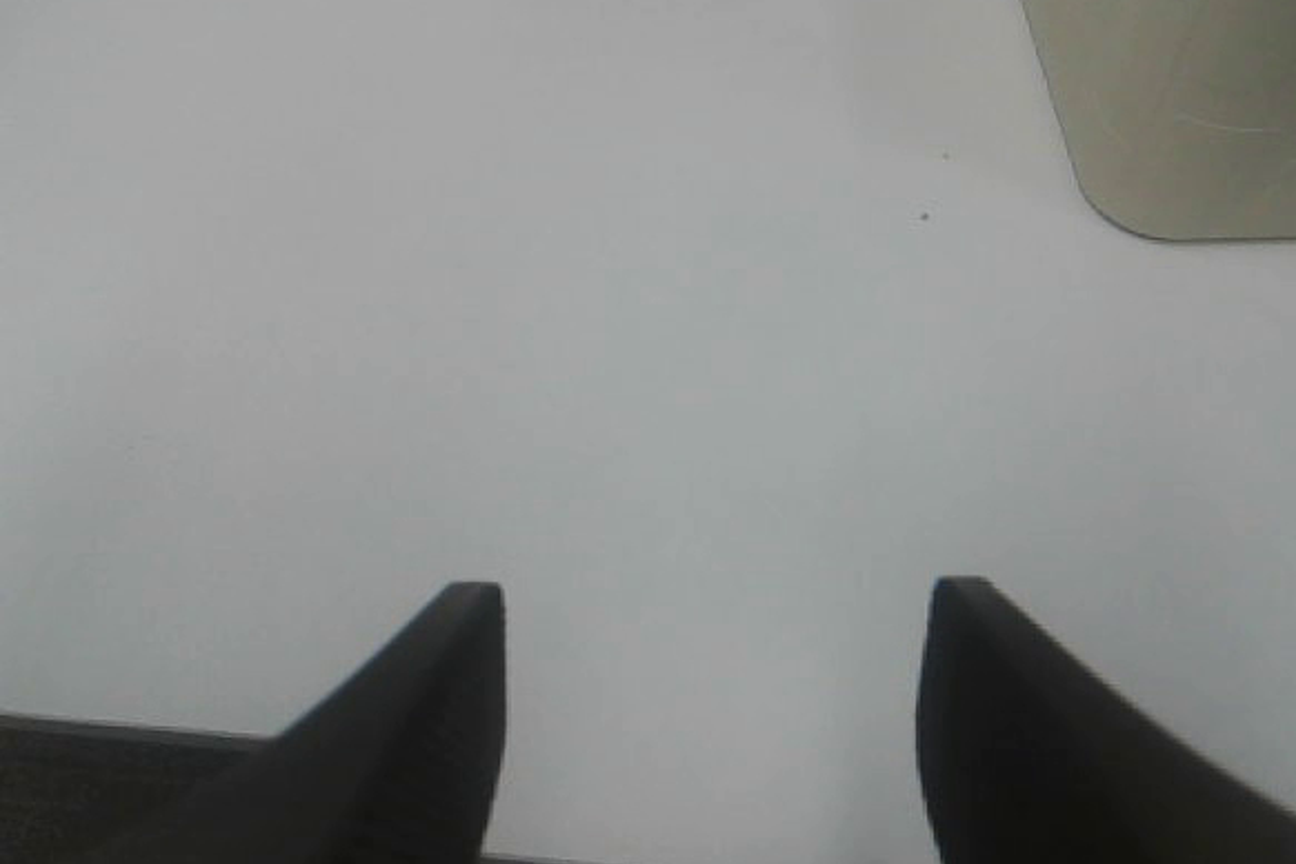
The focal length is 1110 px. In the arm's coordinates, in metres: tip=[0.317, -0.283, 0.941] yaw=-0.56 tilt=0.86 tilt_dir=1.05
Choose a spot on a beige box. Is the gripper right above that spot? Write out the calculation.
Beige box: at (1228, 23)
Where the gripper would land: (726, 852)
Error right in the image ≈ 0.151 m
Error up in the image ≈ 0.217 m
Image right, in the arm's axes = (cos(yaw), sin(yaw)) = (cos(-0.56), sin(-0.56)) = (0.847, -0.531)
Image up, in the arm's axes = (-sin(yaw), cos(yaw)) = (0.531, 0.847)
Move = error right * image right + error up * image up = 0.151 * (0.847, -0.531) + 0.217 * (0.531, 0.847) = (0.243, 0.104) m
New position = tip + move = (0.317, -0.283) + (0.243, 0.104) = (0.560, -0.179) m
Length of the move = sqrt(0.243^2 + 0.104^2) = 0.264 m
Lined up (within 0.02 m)? 0.264 >= 0.02, so no
